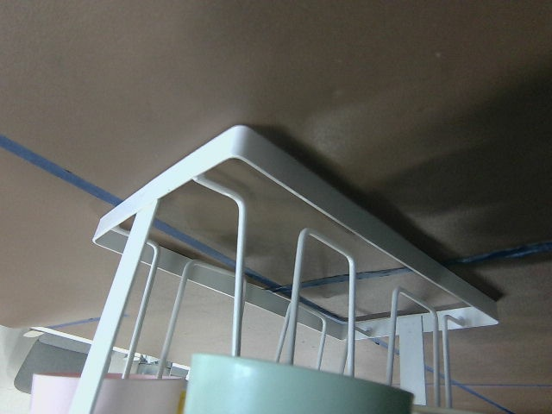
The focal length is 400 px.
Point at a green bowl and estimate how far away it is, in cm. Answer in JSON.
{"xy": [227, 384], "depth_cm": 10.9}
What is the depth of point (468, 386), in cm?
55.1
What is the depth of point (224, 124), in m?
0.15
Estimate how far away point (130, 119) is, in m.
0.15
